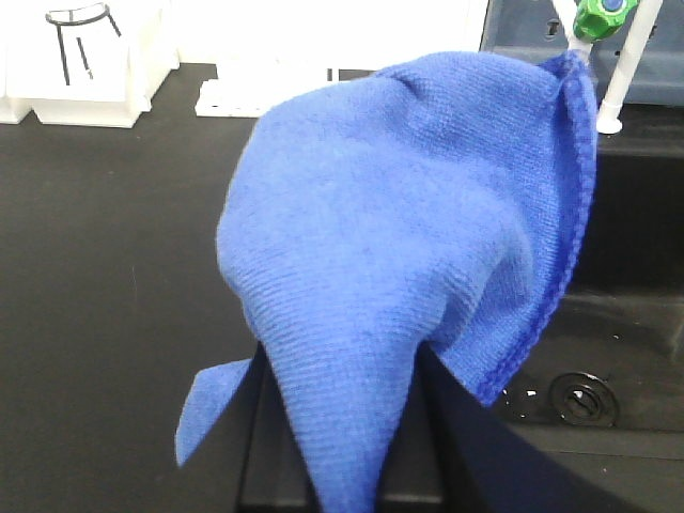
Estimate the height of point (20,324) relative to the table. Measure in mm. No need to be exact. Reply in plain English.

It's 0 millimetres up.

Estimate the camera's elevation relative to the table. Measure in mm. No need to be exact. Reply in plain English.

The camera is at 380 millimetres.

